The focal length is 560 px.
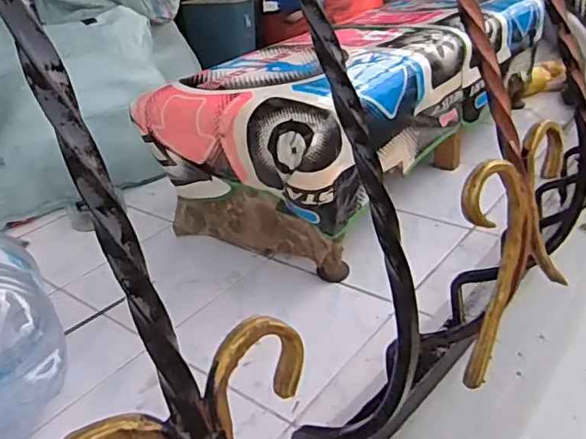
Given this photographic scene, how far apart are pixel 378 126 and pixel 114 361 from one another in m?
0.583

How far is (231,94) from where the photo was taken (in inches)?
39.48

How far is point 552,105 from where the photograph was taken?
5.631 feet

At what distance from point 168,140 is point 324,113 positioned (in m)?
0.350

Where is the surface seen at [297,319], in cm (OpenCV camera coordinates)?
(0.8, 17.3, 99.3)

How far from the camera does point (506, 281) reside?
39.2cm

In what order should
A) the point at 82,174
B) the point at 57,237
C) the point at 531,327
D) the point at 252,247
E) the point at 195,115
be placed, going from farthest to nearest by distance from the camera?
the point at 57,237 > the point at 252,247 > the point at 195,115 > the point at 531,327 > the point at 82,174

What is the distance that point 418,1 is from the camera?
1.668 metres

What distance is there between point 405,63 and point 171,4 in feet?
3.389

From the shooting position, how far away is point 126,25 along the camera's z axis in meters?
1.465

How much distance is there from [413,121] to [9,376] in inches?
32.55

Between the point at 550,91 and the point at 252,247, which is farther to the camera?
the point at 550,91

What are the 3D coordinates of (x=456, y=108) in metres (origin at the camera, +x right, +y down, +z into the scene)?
(0.388, -0.267, 1.304)

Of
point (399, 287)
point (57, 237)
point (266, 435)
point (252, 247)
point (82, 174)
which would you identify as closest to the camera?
point (82, 174)

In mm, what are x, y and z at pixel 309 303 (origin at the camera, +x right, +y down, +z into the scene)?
(30, 148, 1014)

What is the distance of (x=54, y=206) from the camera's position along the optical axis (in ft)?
4.559

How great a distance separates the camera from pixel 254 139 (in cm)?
90.0

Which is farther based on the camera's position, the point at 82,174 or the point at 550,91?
the point at 550,91

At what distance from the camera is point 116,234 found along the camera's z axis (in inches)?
8.10

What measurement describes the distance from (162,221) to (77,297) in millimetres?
367

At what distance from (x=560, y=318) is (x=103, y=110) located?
3.901 ft

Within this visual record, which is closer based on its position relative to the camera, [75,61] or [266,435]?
[266,435]

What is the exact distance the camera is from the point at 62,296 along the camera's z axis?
3.632 ft
